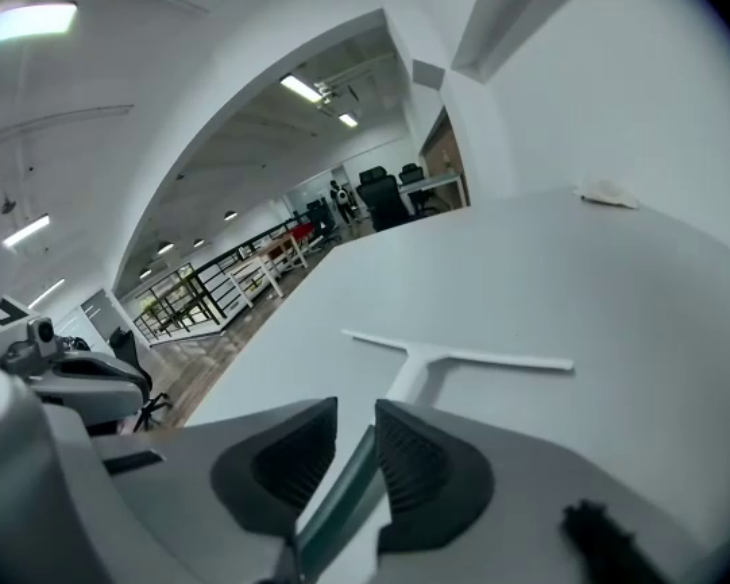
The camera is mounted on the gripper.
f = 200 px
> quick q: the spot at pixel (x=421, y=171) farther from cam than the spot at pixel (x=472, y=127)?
yes
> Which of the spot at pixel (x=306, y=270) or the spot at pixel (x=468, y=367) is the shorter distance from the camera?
the spot at pixel (x=468, y=367)
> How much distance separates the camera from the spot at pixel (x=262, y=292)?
approximately 3658mm
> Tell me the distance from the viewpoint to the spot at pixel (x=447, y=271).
approximately 349mm
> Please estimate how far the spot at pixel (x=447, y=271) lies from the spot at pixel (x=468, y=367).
approximately 207mm
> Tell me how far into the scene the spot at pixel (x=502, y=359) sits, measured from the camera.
approximately 158mm
